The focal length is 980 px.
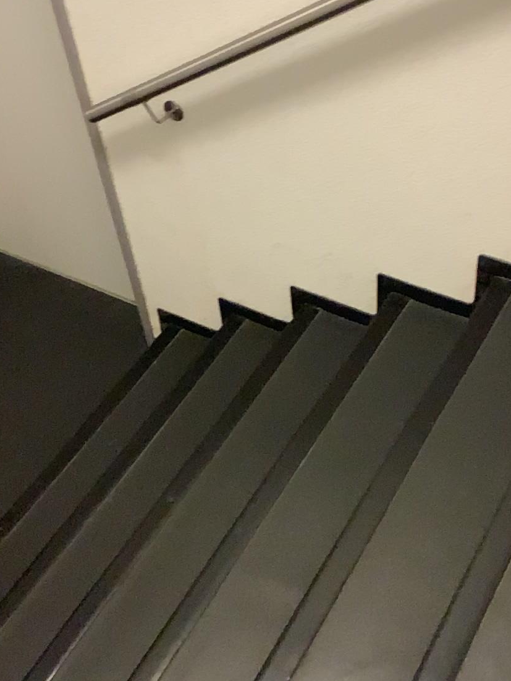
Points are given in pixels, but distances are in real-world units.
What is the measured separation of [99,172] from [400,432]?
4.12 feet

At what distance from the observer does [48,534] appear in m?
2.67

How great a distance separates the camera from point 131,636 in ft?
6.96

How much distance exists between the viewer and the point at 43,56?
2.84 metres

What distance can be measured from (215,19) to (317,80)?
27 centimetres

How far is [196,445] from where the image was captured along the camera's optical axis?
8.52ft

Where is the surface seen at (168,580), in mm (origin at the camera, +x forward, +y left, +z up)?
(2219, 192, -535)

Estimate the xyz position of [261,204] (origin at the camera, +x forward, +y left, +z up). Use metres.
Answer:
(2.57, -0.02, 0.35)

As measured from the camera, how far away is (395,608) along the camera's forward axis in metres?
1.75

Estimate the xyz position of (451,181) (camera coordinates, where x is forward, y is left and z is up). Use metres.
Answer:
(2.16, -0.44, 0.35)

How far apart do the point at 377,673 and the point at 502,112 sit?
1101 millimetres

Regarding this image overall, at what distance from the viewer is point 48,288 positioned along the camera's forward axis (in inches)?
144

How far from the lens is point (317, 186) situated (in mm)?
2403

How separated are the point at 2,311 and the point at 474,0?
228 centimetres

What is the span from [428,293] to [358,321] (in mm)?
238

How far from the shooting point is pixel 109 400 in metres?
3.14

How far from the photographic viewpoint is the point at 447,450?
1.97 metres
